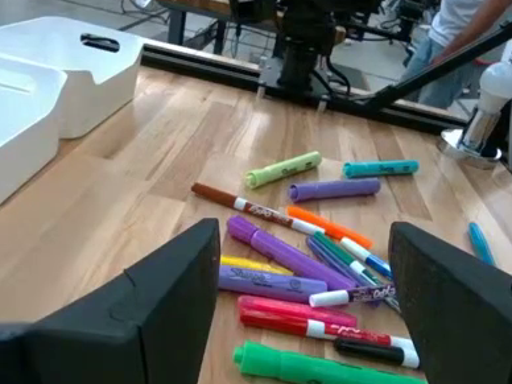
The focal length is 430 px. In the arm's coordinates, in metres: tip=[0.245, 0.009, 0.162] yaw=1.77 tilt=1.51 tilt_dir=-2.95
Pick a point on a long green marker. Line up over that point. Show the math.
Long green marker: pixel (317, 370)
Spot straight below the gripper: below the image
Error right in the image ~ 0.047 m
Error up in the image ~ 0.095 m
Image right, in the arm's axes = (cos(yaw), sin(yaw)) = (cos(1.77), sin(1.77)) = (-0.198, 0.980)
Image up, in the arm's axes = (-sin(yaw), cos(yaw)) = (-0.980, -0.198)
Move = error right * image right + error up * image up = 0.047 * (-0.198, 0.980) + 0.095 * (-0.980, -0.198) = (-0.102, 0.027) m
Target = tip + move = (0.245, 0.009) + (-0.102, 0.027) = (0.143, 0.036) m
Length of the move = sqrt((-0.102)**2 + 0.027**2) = 0.106 m
Lined up before moving (within 0.02 m)? 0.106 >= 0.02, so no
